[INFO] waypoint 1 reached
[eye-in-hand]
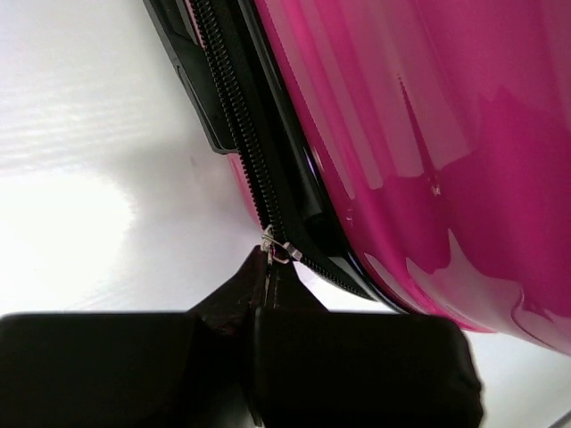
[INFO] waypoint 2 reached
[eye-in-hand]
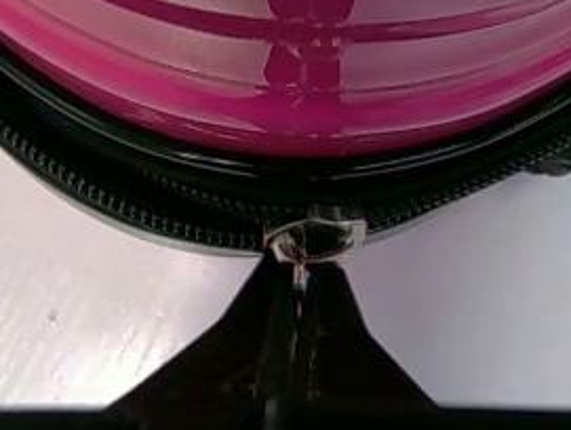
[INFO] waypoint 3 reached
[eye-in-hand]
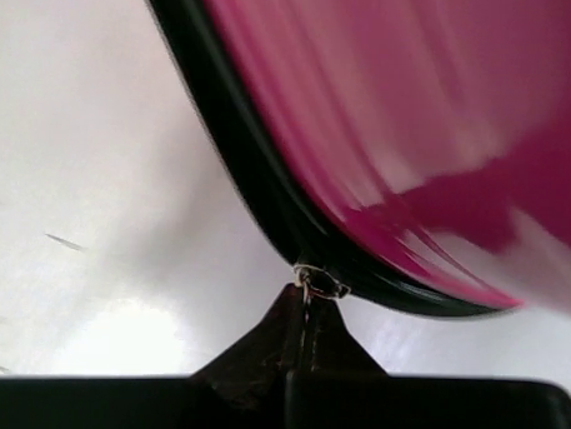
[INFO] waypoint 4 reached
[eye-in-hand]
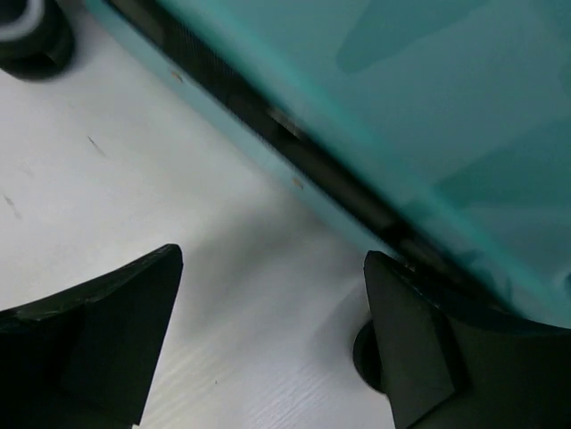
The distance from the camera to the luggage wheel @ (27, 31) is 210 mm.
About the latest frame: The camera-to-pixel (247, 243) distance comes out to 248 mm.
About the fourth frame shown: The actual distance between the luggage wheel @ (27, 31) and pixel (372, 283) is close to 246 mm.
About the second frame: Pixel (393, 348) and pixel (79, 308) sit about 90 mm from each other.
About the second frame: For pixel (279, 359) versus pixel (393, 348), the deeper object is pixel (393, 348).
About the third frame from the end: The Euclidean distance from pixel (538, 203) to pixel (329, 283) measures 140 mm.
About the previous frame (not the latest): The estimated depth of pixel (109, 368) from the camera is 234 mm.
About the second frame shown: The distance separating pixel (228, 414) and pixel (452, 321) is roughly 171 mm.
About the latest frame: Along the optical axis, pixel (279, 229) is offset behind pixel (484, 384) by 192 mm.
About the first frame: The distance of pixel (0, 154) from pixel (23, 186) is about 19 mm.
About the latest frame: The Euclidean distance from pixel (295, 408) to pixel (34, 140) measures 252 mm.
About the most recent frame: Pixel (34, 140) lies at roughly 231 mm from the camera.
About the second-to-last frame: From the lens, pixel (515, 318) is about 260 mm away.
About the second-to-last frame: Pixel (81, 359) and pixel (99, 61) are 136 mm apart.
